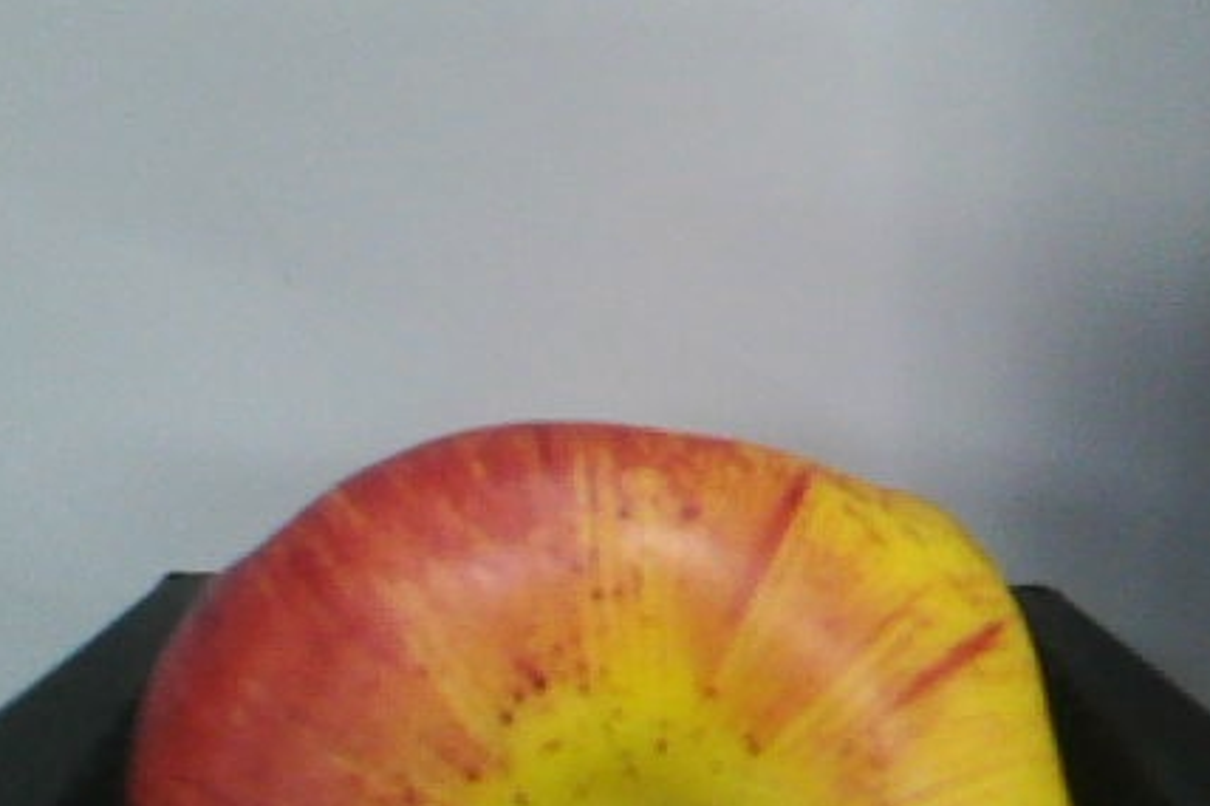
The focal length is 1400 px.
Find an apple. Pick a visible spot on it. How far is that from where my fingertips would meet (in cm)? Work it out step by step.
Where the fingertips would meet: at (621, 679), depth ≈ 12.0 cm
Apple: at (595, 736), depth ≈ 8.8 cm
Forward = object depth − fingertip depth = 8.8 − 12.0 = -3.2 cm
Right of the fingertips ≈ -0.2 cm
Down from the fingertips ≈ -0.4 cm
Distance = √(forward² + right² + down²) = √((-3.2)² + (-0.2)² + (-0.4)²) = 3.2 cm
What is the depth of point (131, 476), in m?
0.167
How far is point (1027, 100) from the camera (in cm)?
13.9
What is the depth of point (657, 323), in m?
0.151
